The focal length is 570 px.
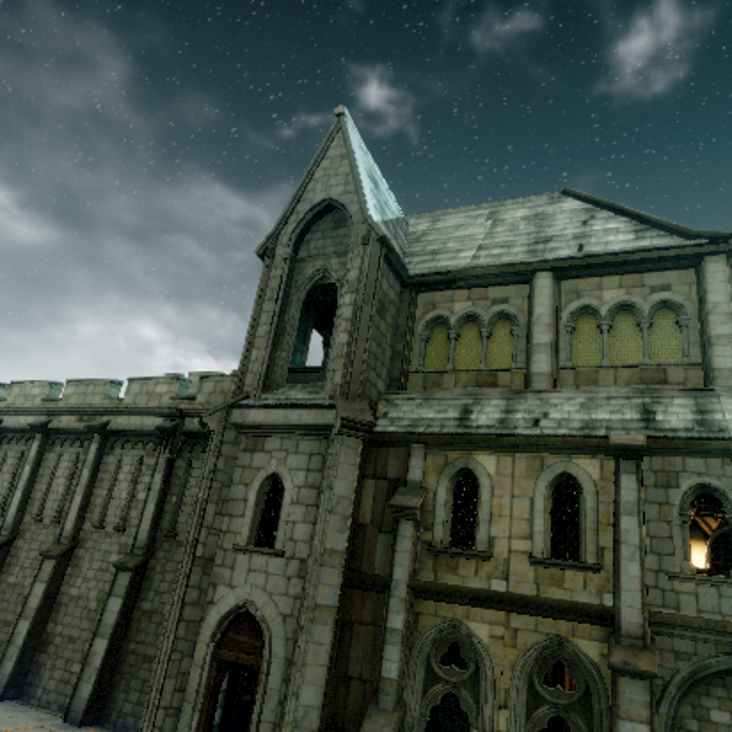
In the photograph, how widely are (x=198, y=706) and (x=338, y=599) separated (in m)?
4.20

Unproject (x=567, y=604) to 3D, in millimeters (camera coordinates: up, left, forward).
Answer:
(-4882, -4125, 11515)

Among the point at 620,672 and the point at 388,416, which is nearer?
the point at 620,672

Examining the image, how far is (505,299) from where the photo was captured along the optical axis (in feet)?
54.9

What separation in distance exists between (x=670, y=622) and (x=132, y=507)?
16.2 meters

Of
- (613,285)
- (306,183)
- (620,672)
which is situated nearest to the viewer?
(620,672)

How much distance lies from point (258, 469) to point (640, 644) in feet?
31.3

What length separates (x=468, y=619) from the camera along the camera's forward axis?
40.7ft

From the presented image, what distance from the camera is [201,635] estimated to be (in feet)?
45.4

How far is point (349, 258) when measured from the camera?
16.6m

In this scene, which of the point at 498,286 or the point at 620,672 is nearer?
the point at 620,672

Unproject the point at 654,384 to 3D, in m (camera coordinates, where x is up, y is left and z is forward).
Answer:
(-0.46, -7.19, 14.09)

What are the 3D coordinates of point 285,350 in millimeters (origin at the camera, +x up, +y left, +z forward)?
(447, 2387, 16869)

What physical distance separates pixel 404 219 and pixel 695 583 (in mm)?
16607

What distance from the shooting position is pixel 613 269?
15506 millimetres

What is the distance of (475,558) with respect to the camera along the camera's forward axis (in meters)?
12.7

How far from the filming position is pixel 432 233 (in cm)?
2177

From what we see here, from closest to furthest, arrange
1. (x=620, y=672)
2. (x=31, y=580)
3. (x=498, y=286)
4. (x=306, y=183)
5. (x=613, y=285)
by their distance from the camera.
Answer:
(x=620, y=672), (x=613, y=285), (x=498, y=286), (x=306, y=183), (x=31, y=580)

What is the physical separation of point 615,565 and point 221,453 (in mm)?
9962

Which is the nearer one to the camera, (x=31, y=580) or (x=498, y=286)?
(x=498, y=286)

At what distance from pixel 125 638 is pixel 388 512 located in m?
9.53

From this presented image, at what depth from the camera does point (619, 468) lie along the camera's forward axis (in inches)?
475

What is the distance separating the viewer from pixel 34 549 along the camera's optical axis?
20.3 m
